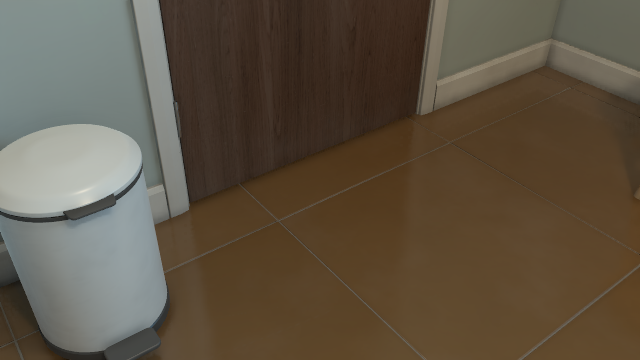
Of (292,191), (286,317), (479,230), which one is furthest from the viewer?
(292,191)

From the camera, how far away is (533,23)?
198.1 centimetres

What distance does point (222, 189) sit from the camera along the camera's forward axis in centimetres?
148.6

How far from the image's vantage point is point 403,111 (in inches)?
70.26

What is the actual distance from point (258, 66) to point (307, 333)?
62.4 cm

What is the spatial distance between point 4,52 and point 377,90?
96.7cm

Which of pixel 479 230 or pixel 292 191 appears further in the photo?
pixel 292 191

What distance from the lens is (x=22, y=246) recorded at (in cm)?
91.4

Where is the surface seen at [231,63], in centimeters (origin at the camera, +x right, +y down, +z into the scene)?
(-20.0, -26.4, 131.5)

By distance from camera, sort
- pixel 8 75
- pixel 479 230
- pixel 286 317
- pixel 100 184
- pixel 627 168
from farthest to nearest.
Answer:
1. pixel 627 168
2. pixel 479 230
3. pixel 286 317
4. pixel 8 75
5. pixel 100 184

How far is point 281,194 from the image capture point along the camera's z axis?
1.49 m

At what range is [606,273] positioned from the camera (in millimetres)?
1279

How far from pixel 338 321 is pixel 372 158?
23.29 inches

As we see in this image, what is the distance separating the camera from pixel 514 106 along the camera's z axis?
6.180 feet

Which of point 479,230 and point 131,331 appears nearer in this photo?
point 131,331

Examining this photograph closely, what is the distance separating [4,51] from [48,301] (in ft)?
1.45

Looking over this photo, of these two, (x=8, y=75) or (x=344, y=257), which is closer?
(x=8, y=75)

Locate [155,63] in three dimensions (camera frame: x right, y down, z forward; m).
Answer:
(-0.335, -0.237, 1.184)

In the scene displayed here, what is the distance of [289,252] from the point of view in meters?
1.32

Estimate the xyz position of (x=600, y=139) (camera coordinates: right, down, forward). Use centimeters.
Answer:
(83.5, -12.0, 172.9)

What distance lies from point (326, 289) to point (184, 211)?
1.402 feet

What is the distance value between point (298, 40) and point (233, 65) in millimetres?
182

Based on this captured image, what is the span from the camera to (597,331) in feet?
3.77
